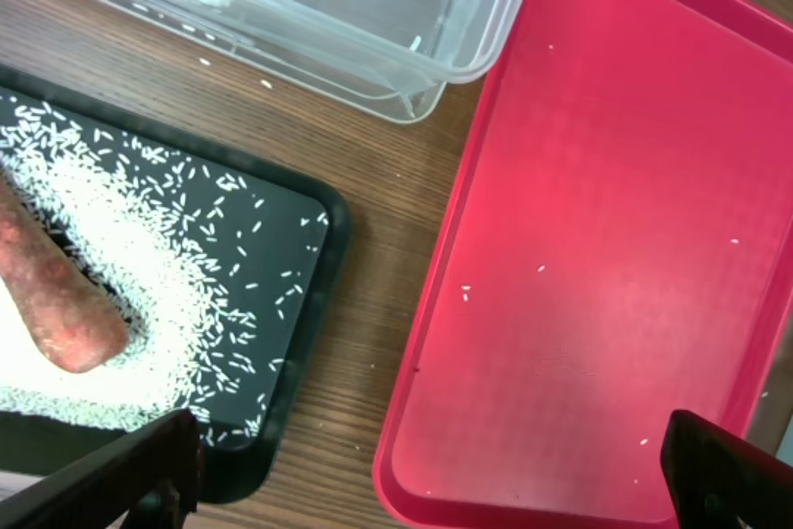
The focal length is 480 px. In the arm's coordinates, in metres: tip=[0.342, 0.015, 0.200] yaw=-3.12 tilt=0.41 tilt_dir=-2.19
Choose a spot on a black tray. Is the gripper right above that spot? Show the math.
Black tray: at (15, 443)
Spot straight below the gripper: (349, 276)
Offset right in the picture ≈ -0.179 m
Offset up in the picture ≈ -0.081 m
Picture right, in the arm's axes = (cos(yaw), sin(yaw)) = (cos(-3.12), sin(-3.12)) = (-1.000, -0.022)
Picture up, in the arm's axes = (-sin(yaw), cos(yaw)) = (0.022, -1.000)
Move = offset right × picture right + offset up × picture up = -0.179 × (-1.000, -0.022) + (-0.081) × (0.022, -1.000) = (0.177, 0.085) m
Target = tip + move = (0.342, 0.015) + (0.177, 0.085) = (0.519, 0.100) m
Length of the move = √(0.177² + 0.085²) = 0.196 m
Lined up (within 0.02 m)? 0.196 ≥ 0.02, so no
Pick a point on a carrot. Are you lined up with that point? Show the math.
Carrot: at (71, 315)
Spot straight below the gripper: (349, 276)
Offset right in the picture ≈ -0.138 m
Offset up in the picture ≈ -0.009 m
Picture right, in the arm's axes = (cos(yaw), sin(yaw)) = (cos(-3.12), sin(-3.12)) = (-1.000, -0.022)
Picture up, in the arm's axes = (-sin(yaw), cos(yaw)) = (0.022, -1.000)
Move = offset right × picture right + offset up × picture up = -0.138 × (-1.000, -0.022) + (-0.009) × (0.022, -1.000) = (0.138, 0.012) m
Target = tip + move = (0.342, 0.015) + (0.138, 0.012) = (0.480, 0.027) m
Length of the move = √(0.138² + 0.012²) = 0.139 m
Lined up (within 0.02 m)? 0.139 ≥ 0.02, so no
